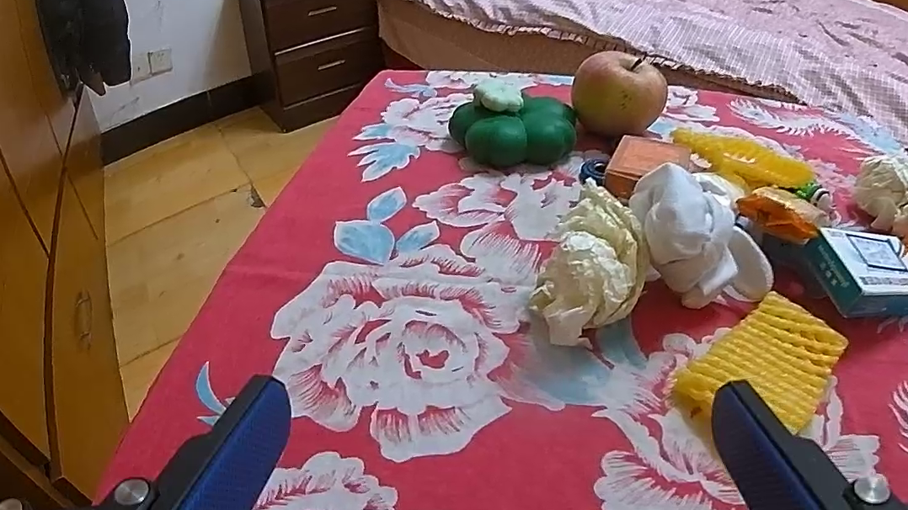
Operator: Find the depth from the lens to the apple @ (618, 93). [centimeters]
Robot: 36 centimeters
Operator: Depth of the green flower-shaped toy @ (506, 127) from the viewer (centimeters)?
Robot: 36 centimeters
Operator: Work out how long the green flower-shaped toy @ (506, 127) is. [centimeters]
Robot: 9 centimeters
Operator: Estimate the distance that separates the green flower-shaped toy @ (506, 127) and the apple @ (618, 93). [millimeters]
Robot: 87 millimeters
